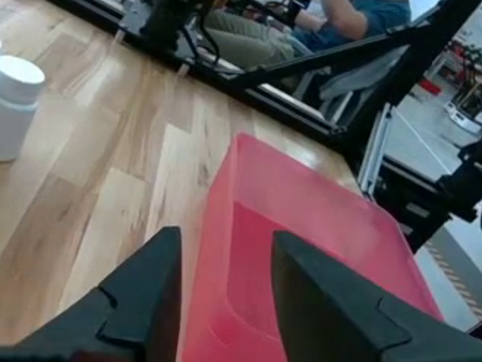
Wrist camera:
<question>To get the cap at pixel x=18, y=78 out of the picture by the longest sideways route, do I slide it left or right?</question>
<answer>right</answer>
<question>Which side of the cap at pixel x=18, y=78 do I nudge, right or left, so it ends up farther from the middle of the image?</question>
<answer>right</answer>
